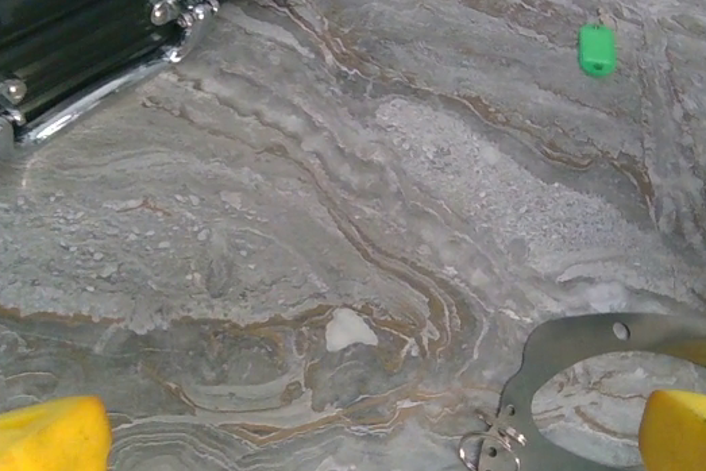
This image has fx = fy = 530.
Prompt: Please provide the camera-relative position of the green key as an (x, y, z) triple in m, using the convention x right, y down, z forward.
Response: (0.153, -0.123, 0.347)

